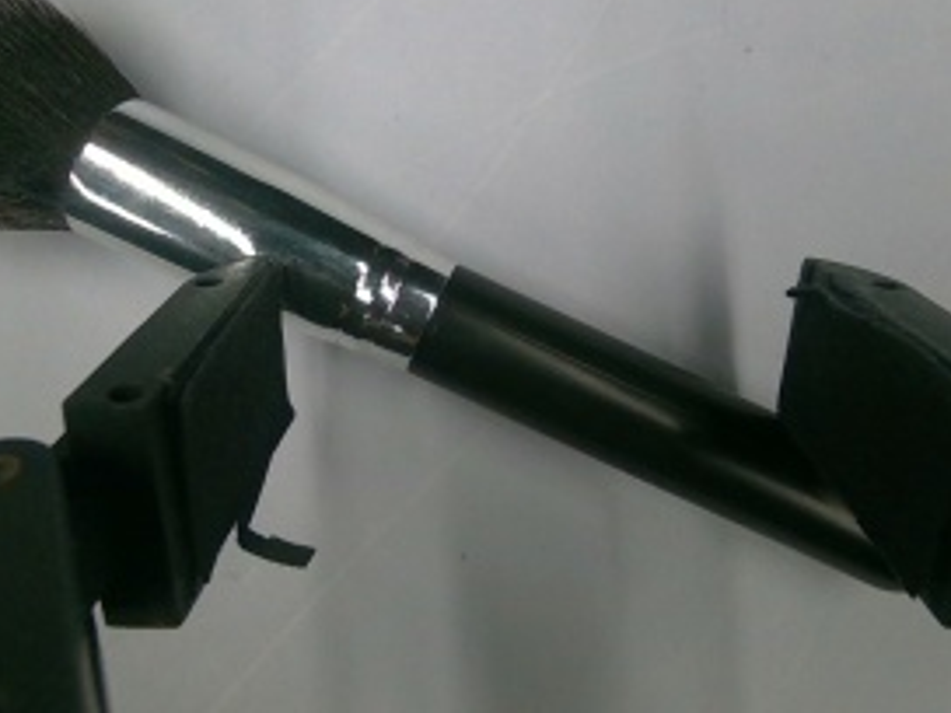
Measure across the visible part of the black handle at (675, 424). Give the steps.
Real size ~ 1.5 cm
Endpoints: (650, 479), (697, 377)
Size in the image = sqrt((697 - 650)**2 + (479 - 377)**2) = 112 px
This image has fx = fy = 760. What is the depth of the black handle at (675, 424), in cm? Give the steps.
Depth = focal length * real size / size in the image = 760 * 1.5 / 112 = 10.2 cm
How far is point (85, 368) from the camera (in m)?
0.116
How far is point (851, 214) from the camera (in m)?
0.112
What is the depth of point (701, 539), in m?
0.116
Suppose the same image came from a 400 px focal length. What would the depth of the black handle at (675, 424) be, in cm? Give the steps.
Depth = focal length * real size / size in the image = 400 * 1.5 / 112 = 5.4 cm
